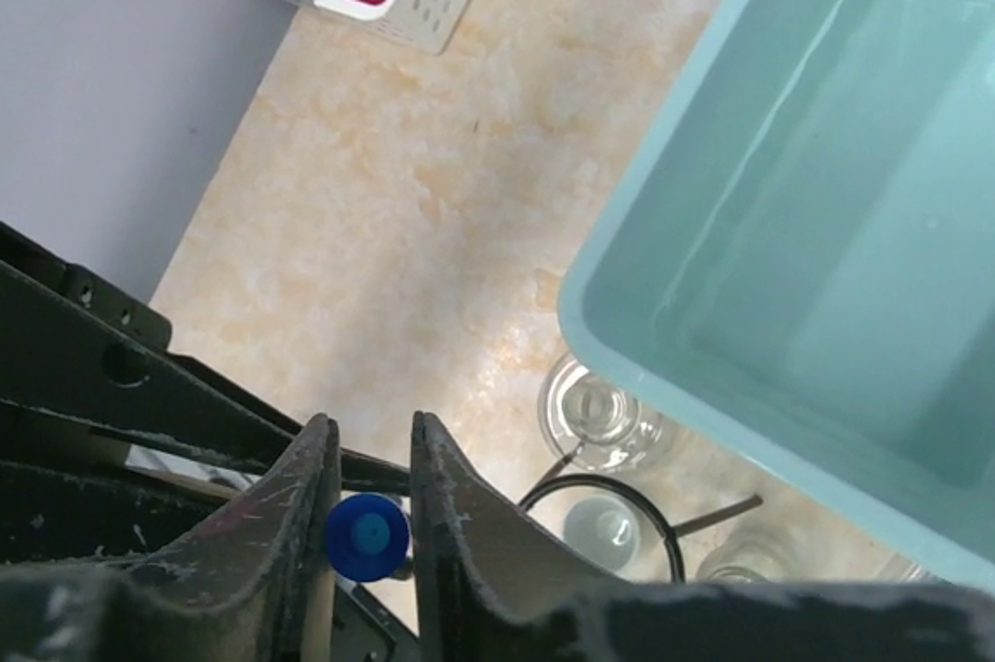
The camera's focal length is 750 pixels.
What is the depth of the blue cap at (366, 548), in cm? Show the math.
Actual span ≈ 1.3 cm
Edge pixels: (366, 494), (366, 581)
Span in pixels = 581 - 494 = 87 px
Depth = focal length × actual span / span in pixels = 750 × 1.3 / 87 = 11.2 cm
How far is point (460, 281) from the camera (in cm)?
52.0
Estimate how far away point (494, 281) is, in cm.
50.7
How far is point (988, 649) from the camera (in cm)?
3.3
